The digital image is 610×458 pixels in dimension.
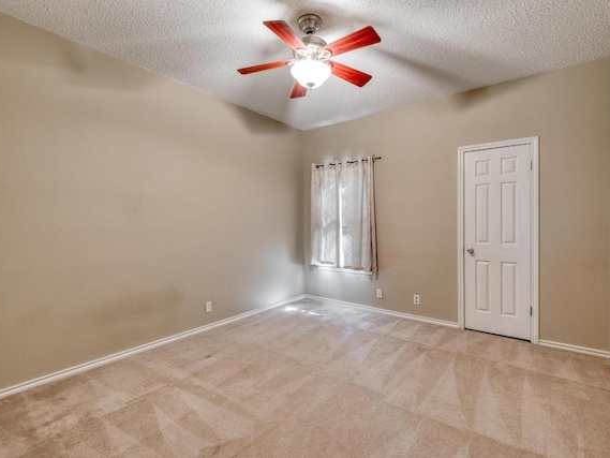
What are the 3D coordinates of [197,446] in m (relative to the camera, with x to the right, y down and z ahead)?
(-0.60, 1.21, 1.71)

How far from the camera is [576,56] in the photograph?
104 inches

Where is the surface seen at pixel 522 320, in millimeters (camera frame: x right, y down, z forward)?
(2244, 938, 3092)

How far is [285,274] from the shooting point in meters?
4.55

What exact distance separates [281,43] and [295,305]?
3.29m

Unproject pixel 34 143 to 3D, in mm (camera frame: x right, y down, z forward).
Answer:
(-2065, -656, 2375)

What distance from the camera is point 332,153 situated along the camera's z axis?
4.53m

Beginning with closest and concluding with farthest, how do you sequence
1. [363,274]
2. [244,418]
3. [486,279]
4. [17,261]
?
1. [244,418]
2. [17,261]
3. [486,279]
4. [363,274]

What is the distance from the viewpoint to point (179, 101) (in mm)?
3278

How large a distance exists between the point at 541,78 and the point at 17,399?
5.17 m

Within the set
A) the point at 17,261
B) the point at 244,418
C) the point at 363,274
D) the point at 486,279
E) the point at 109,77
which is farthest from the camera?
the point at 363,274

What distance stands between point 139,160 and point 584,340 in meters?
4.54

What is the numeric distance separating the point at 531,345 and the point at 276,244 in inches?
124

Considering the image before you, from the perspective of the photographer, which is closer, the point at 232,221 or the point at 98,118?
the point at 98,118

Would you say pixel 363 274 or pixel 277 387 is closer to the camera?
pixel 277 387

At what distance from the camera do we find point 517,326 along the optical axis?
10.2ft

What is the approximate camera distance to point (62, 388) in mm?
2327

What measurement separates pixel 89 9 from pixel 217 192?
1911 millimetres

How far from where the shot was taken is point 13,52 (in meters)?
2.29

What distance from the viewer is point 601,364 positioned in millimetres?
2556

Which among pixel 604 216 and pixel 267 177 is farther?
pixel 267 177

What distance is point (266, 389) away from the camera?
2276 millimetres

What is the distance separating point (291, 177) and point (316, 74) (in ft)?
8.36
